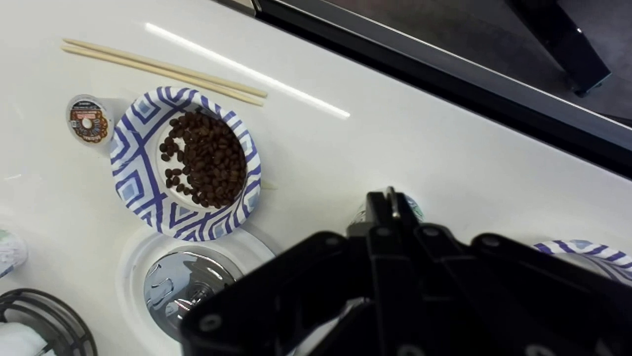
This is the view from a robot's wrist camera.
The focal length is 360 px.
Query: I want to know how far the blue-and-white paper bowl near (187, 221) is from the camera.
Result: 0.374 meters
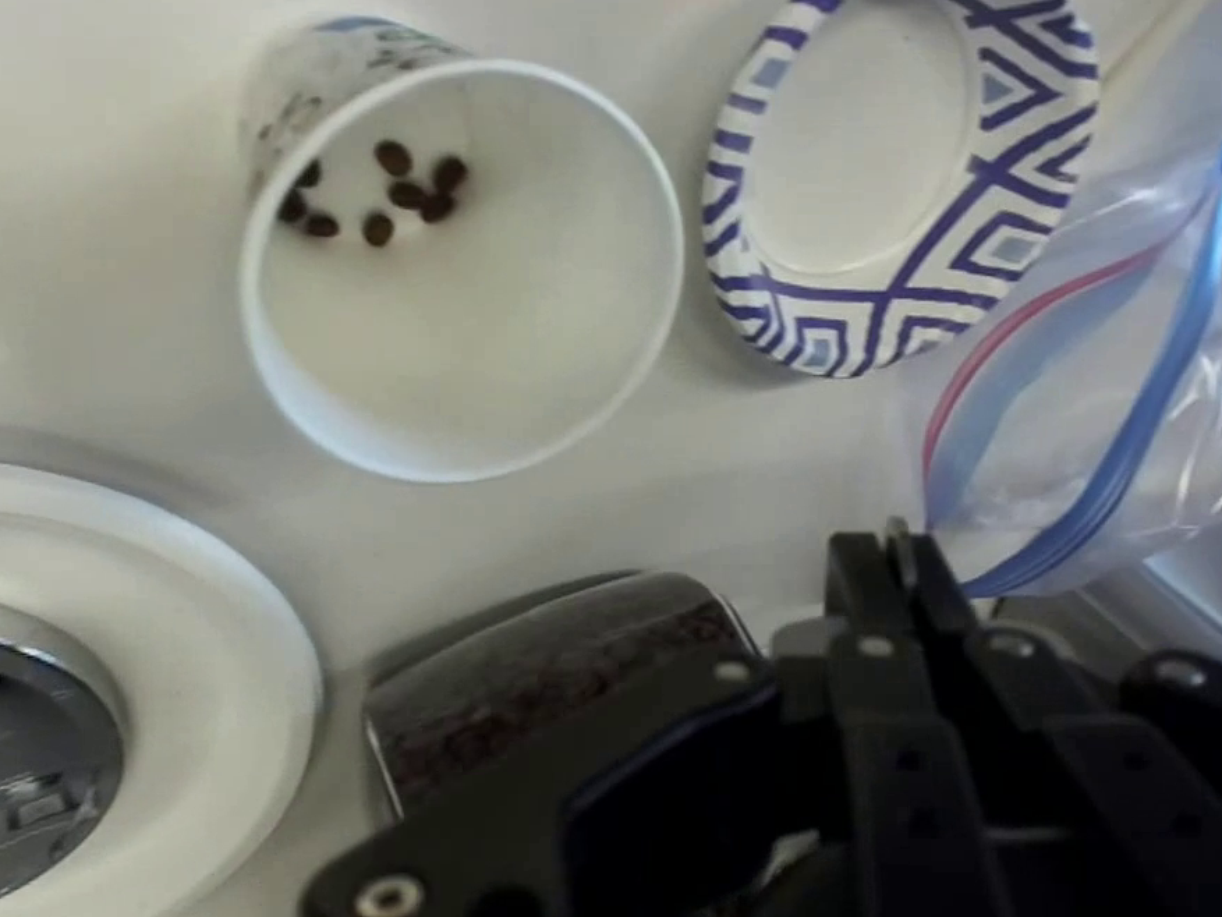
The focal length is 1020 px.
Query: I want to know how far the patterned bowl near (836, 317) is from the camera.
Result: 0.375 meters
